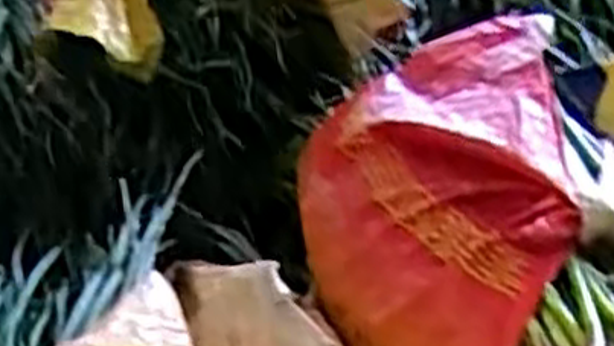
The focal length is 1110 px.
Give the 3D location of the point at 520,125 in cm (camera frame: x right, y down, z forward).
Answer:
(17.0, -3.7, 89.1)

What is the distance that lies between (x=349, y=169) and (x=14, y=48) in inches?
22.06

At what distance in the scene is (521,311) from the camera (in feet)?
2.449

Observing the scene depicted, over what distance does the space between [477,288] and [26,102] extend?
26.06 inches

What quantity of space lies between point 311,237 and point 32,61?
0.448 meters

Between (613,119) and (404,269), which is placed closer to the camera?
(404,269)

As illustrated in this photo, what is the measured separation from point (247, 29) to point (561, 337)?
0.739 m

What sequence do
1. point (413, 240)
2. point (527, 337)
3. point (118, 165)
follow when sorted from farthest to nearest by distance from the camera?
point (118, 165) → point (413, 240) → point (527, 337)

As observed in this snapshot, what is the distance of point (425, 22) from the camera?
146.0cm

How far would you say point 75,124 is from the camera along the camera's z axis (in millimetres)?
1322

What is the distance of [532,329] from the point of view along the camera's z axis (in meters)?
0.733

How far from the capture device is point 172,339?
2.839 ft

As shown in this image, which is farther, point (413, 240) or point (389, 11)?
point (389, 11)

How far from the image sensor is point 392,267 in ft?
2.864

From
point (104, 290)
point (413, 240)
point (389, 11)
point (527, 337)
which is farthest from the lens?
point (389, 11)

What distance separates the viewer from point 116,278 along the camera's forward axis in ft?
3.270

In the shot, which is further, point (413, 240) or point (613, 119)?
point (613, 119)

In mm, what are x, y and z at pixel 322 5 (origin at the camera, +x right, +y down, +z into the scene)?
(19, -208, 1393)

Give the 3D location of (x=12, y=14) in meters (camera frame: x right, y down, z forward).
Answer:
(-0.366, -0.197, 1.392)

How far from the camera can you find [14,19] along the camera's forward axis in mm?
1374

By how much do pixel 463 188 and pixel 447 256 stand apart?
0.198ft

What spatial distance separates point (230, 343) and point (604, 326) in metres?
0.278

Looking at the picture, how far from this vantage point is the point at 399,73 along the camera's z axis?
3.562 ft
